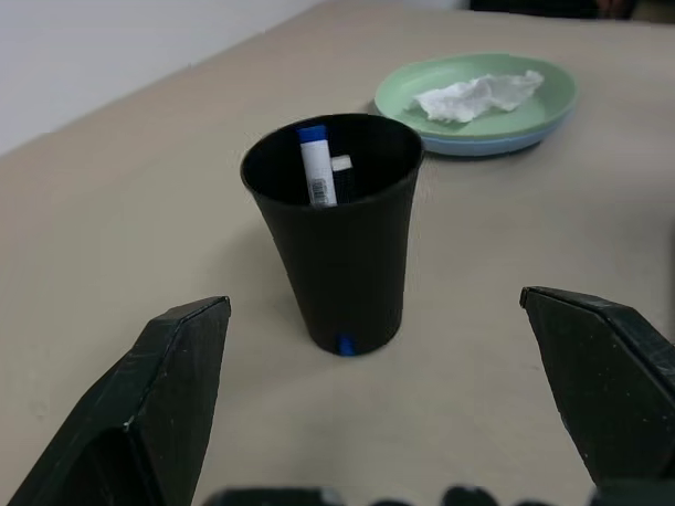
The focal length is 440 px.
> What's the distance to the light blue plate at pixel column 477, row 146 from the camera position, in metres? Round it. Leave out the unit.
0.36
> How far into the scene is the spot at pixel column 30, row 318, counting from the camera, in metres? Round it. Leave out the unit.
0.29
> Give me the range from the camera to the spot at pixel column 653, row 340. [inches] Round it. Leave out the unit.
3
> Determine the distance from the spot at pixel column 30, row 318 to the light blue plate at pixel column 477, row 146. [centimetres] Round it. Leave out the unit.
35
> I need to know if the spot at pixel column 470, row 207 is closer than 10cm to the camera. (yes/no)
no
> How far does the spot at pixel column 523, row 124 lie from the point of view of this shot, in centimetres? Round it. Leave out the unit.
40
